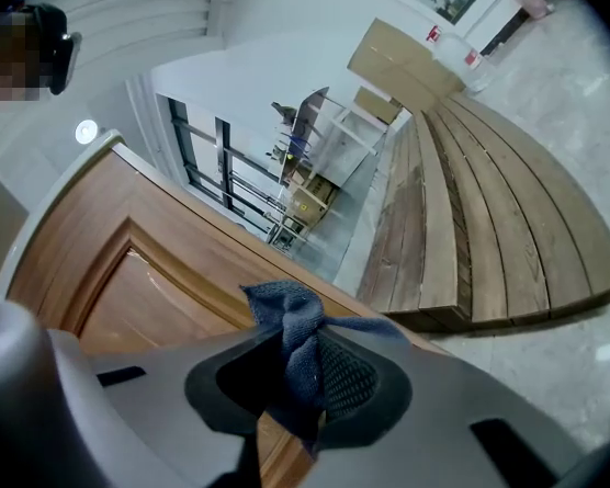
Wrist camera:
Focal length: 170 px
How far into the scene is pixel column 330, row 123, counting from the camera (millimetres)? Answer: Around 1567 millimetres
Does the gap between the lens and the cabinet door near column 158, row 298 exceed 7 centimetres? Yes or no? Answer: Yes
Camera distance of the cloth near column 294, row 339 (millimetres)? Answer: Around 91 millimetres
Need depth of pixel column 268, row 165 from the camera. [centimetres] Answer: Around 323.2 centimetres
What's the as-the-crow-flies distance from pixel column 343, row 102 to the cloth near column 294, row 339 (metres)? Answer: Around 2.210 metres
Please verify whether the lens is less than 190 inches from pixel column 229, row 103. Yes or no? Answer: Yes
